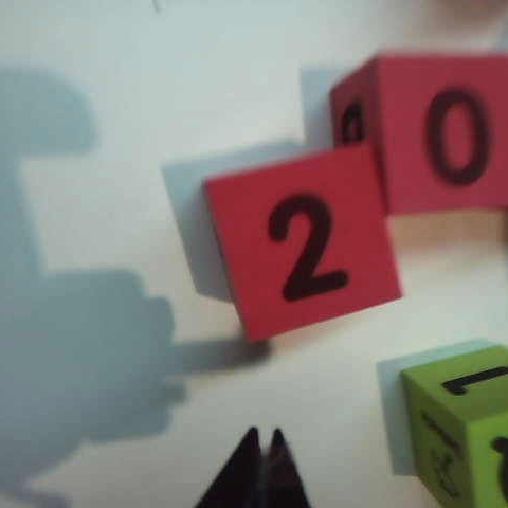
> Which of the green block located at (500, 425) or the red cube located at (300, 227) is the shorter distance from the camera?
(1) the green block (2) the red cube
(2)
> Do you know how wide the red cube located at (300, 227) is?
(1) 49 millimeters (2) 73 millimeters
(1)
